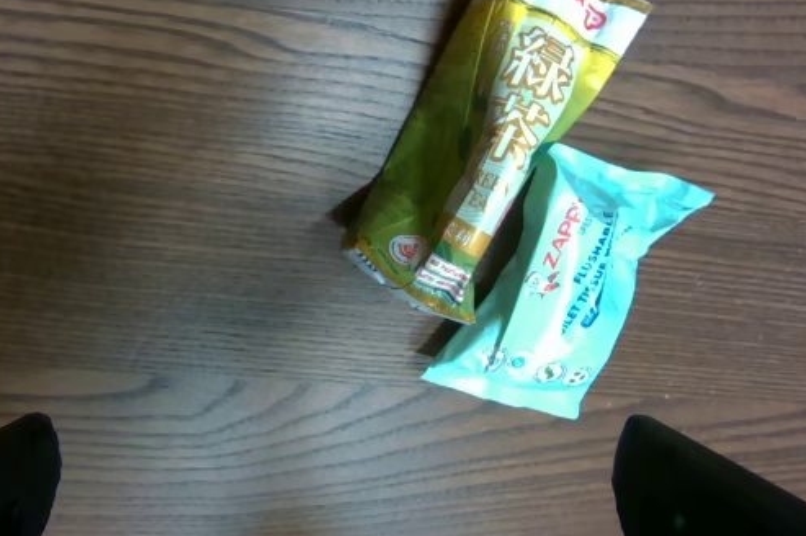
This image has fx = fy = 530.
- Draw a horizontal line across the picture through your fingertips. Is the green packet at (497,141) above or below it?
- In the picture, the green packet at (497,141) is above the fingertips.
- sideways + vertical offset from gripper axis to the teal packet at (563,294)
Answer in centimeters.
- The gripper should go 9.8 centimeters right and 3.9 centimeters down.
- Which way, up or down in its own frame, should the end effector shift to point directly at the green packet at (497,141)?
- The gripper should go up.
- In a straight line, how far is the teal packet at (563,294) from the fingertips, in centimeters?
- roughly 16.0 centimeters
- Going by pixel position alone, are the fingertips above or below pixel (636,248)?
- The fingertips appear below pixel (636,248) in the shot.
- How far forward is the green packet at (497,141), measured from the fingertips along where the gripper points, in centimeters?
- That'd be 10.1 centimeters.
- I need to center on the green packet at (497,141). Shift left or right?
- right
